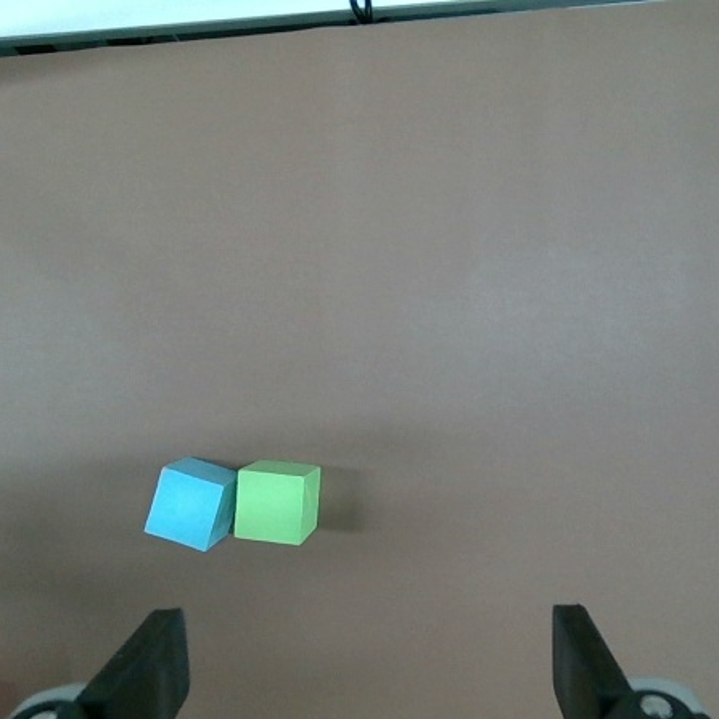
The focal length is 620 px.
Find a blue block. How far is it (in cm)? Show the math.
Location: (195, 494)
Endpoints: (182, 543), (207, 463)
Apparent size = √((207 - 182)² + (543 - 463)²) = 84 px
Actual size ≈ 7.4 cm
Depth = focal length × actual size / apparent size = 620 × 7.4 / 84 = 54.6 cm
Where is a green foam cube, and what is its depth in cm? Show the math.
Location: (277, 491)
Endpoints: (237, 499), (317, 505)
Apparent size = √((317 - 237)² + (505 - 499)²) = 80 px
Actual size ≈ 7.1 cm
Depth = focal length × actual size / apparent size = 620 × 7.1 / 80 = 55.0 cm
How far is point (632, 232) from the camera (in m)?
0.571
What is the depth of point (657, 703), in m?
0.104
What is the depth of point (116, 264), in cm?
60.0
